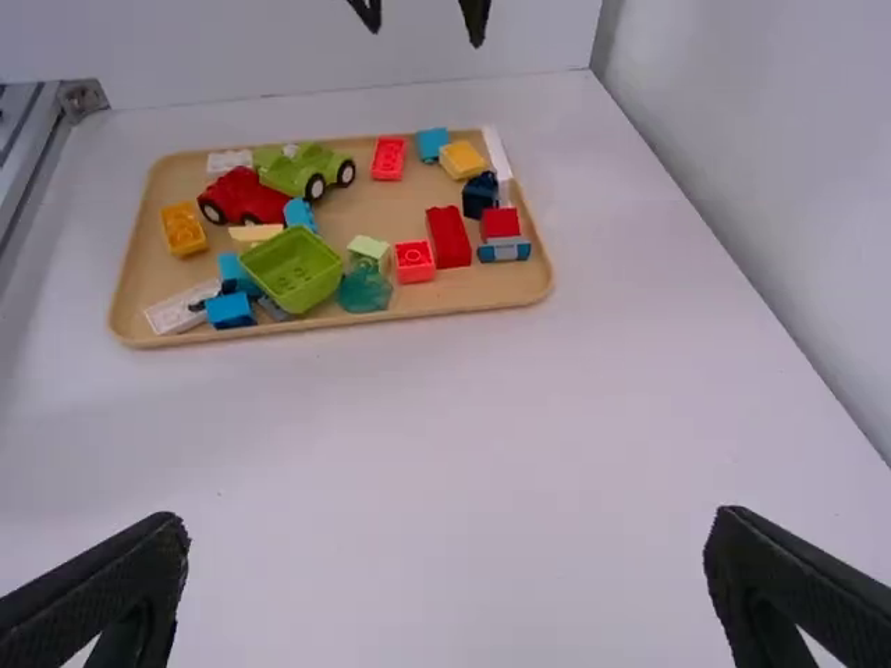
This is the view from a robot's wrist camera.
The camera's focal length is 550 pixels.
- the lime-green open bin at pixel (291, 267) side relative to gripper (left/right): left
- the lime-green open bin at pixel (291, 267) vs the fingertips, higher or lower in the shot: higher
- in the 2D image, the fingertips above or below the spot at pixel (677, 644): above
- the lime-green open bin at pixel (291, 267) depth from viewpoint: 470 mm
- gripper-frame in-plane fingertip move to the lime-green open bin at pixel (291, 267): left: 137 mm, down: 76 mm
